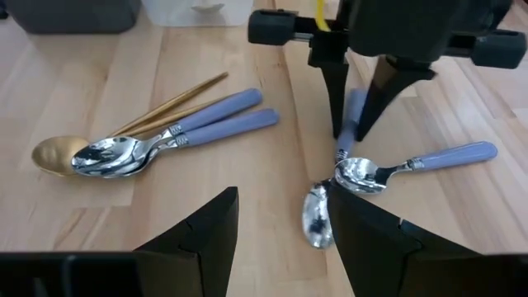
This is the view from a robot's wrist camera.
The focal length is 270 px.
In a mirrored copy of the camera image, which side of the lavender handle seen at (261, 119) would the gold spoon seen at (54, 152) appear on: left or right?
[a] left
[b] right
Answer: b
Should the camera pan right to bring the gold spoon seen at (54, 152) to the centre of the shot?
[a] no
[b] yes
Answer: a
Would pushing the lavender handle seen at (261, 119) to the right, as seen from the camera, move it toward the lavender-handled silver spoon seen at (360, 176)?
[a] yes
[b] no
Answer: a
Suppose the picture is shown in a mirror. Does the lavender-handled silver spoon seen at (360, 176) then appear on the right?
[a] no
[b] yes
Answer: a
